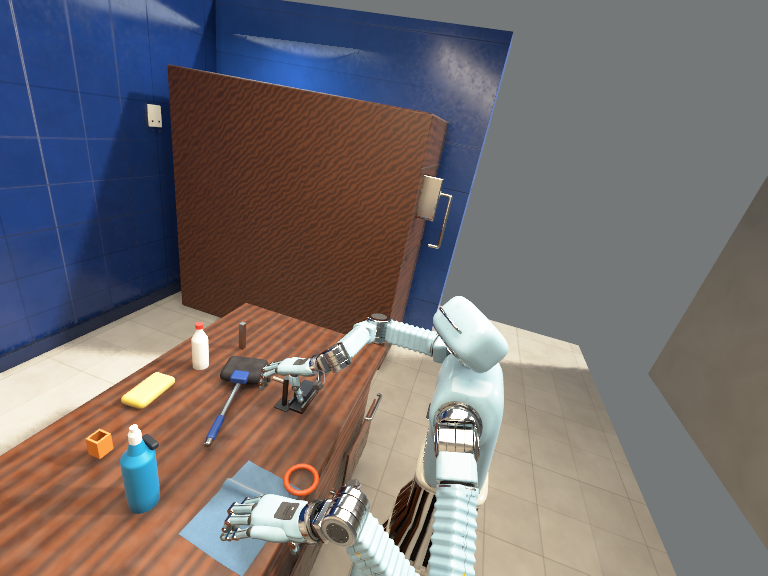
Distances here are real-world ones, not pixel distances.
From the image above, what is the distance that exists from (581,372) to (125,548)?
12.121ft

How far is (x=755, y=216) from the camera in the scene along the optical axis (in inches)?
113.60

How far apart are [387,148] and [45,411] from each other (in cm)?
256.9

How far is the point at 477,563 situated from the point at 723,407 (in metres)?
2.335

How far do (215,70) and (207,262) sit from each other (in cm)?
178.0

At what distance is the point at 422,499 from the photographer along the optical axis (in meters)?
1.104

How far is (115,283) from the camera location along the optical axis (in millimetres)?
2877

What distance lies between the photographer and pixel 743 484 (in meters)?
2.342

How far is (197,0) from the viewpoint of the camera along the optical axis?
2.881 metres

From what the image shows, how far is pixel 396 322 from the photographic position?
128.3 cm

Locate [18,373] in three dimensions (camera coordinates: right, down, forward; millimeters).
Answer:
(-2333, 546, 2269)

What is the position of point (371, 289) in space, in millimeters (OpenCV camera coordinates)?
(-95, 11, 2691)

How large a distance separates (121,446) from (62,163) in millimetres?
2185

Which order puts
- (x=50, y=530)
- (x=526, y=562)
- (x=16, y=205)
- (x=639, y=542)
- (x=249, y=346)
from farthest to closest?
(x=16, y=205), (x=639, y=542), (x=526, y=562), (x=249, y=346), (x=50, y=530)

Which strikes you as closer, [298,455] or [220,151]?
[298,455]

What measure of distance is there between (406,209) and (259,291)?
145.3cm

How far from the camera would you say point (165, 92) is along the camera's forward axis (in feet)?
9.301

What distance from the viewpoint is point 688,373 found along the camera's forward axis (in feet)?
10.264

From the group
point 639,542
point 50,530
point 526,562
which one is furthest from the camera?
point 639,542

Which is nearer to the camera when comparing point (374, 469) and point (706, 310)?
point (374, 469)

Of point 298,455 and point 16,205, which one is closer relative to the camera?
point 298,455

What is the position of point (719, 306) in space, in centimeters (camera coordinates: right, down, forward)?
(282.6, 15.6, 299.3)

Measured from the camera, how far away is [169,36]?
2739 mm
